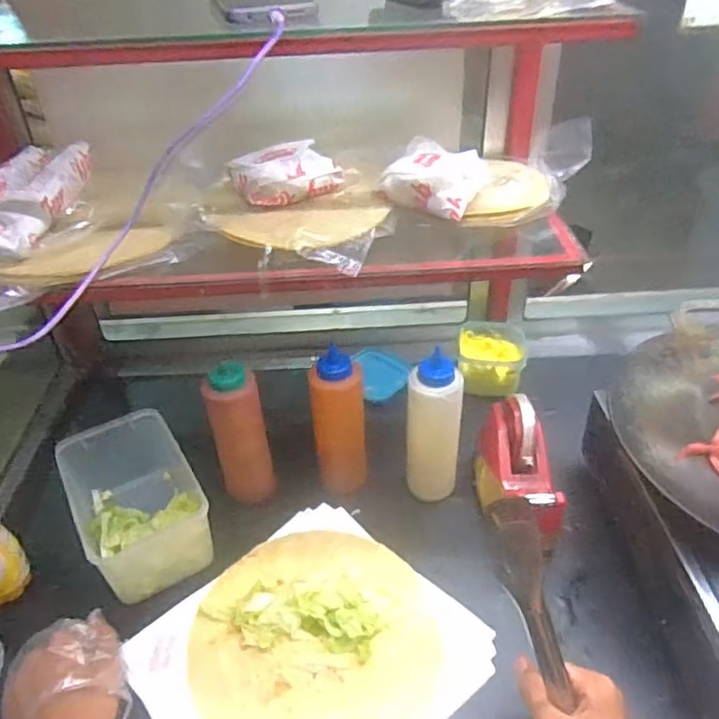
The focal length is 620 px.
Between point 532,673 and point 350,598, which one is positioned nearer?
point 532,673

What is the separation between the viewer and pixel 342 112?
2.798 feet

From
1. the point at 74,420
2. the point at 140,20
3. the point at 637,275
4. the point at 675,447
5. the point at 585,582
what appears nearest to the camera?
the point at 675,447

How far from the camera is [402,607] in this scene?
2.067 feet

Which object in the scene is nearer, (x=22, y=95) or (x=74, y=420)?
(x=22, y=95)

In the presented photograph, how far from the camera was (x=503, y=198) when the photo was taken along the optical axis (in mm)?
712

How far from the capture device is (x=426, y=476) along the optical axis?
29.11 inches

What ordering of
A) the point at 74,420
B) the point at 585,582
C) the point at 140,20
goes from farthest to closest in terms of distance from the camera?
1. the point at 74,420
2. the point at 140,20
3. the point at 585,582

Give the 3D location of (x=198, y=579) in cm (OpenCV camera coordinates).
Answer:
(-18.4, 25.1, 70.7)

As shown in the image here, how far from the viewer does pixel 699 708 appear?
1.779 ft

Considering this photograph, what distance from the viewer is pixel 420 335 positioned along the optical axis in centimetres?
102.2

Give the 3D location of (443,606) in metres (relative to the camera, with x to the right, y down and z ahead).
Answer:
(0.086, 0.253, 0.631)

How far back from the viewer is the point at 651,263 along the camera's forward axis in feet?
5.29

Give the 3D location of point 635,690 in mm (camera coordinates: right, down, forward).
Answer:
(258, 309, 576)

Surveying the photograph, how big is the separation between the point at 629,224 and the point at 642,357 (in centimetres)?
106.0

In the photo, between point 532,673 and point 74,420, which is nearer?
point 532,673

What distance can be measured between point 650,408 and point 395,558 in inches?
12.30

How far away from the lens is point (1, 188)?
28.56 inches

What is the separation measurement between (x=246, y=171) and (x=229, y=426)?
0.28m

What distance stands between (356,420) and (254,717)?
0.31 m

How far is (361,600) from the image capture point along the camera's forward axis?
0.64 meters

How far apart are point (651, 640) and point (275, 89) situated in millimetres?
773

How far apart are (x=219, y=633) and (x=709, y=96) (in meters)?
1.45
